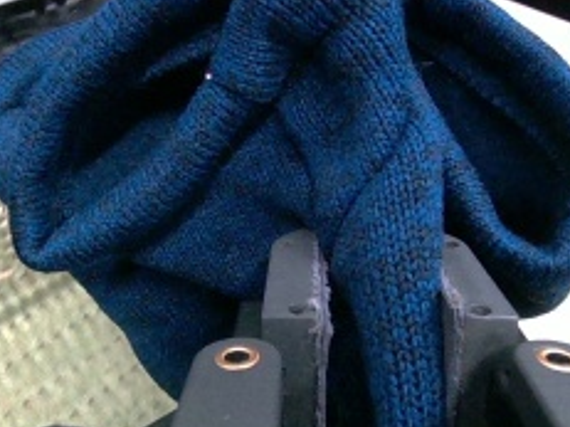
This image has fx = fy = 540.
Work out how far the dark blue knitted garment @ (314, 166) is from the camera's viewpoint. In m, please. -> 0.097
Work out how far the spot at (465, 228) is from the camera's viewpoint. In m, please. -> 0.101
Work out how far the spot at (502, 307) is from the camera's viewpoint. In m, please. -> 0.076
Work out how far the spot at (482, 287) is from the camera's viewpoint. In m, please. -> 0.081
Work out how far the spot at (161, 319) is from the camera's viewpoint. In m, please. -> 0.129
Work out how far the spot at (3, 413) is from the camera's viewpoint. In m, please. -> 0.298
Of the two, the spot at (233, 198) and the spot at (228, 371), which is closest to the camera? -> spot at (228, 371)
